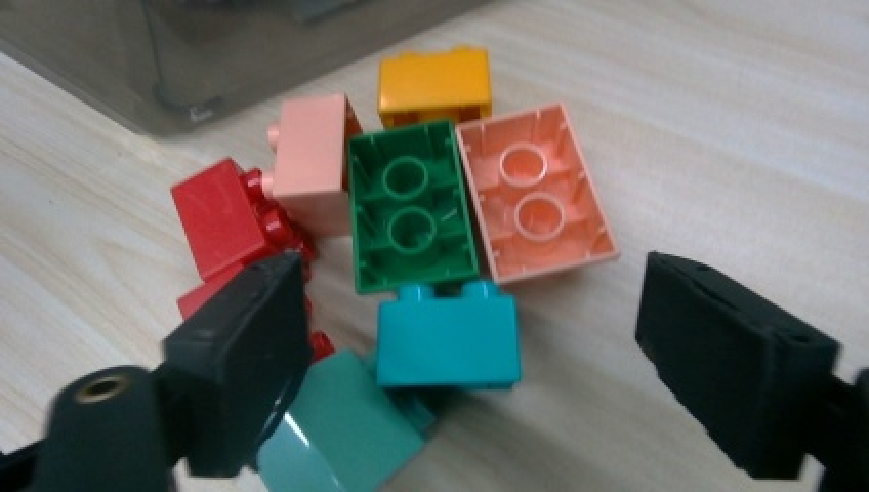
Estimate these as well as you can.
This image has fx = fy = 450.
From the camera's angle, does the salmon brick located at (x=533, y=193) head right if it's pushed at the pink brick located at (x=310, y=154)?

no

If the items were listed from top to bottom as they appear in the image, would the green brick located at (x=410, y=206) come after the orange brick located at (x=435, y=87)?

yes

